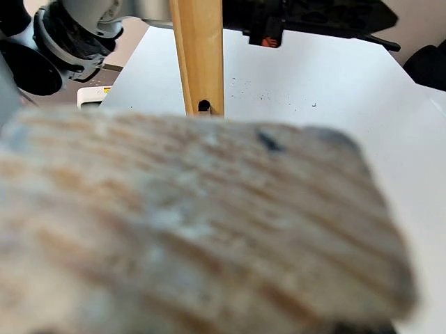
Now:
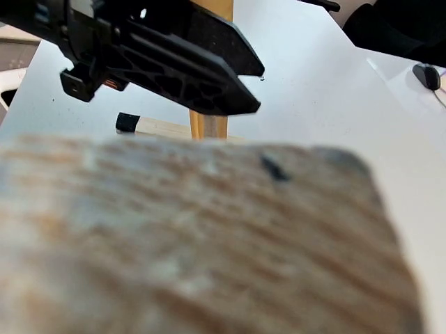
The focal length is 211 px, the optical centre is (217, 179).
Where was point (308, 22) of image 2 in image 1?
[365, 58]
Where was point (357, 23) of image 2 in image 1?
[418, 62]
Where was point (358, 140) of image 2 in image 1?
[416, 174]
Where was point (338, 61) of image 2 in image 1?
[396, 95]
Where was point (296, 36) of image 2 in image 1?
[351, 70]
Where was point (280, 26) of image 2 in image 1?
[335, 61]
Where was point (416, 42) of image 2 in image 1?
out of view
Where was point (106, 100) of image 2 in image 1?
[172, 113]
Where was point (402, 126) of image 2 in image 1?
out of view
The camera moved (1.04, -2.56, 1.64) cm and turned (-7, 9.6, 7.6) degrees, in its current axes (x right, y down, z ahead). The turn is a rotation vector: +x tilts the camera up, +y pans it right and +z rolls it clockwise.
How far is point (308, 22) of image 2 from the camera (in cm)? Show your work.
In image 1: (365, 58)
Lens distortion: small
Corrected for the turn = (365, 58) rotated by (7, -9.6, -7.6) degrees = (309, 18)
Parallax in y = 18 - 22 = -4 px, too small to triangulate
Estimated depth ≈ 65.4 cm
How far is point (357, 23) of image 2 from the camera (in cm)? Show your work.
In image 1: (418, 62)
Lens distortion: small
Corrected for the turn = (418, 62) rotated by (7, -9.6, -7.6) degrees = (355, 21)
Parallax in x = 355 - 357 = -2 px, too small to triangulate
Estimated depth ≈ 115.4 cm
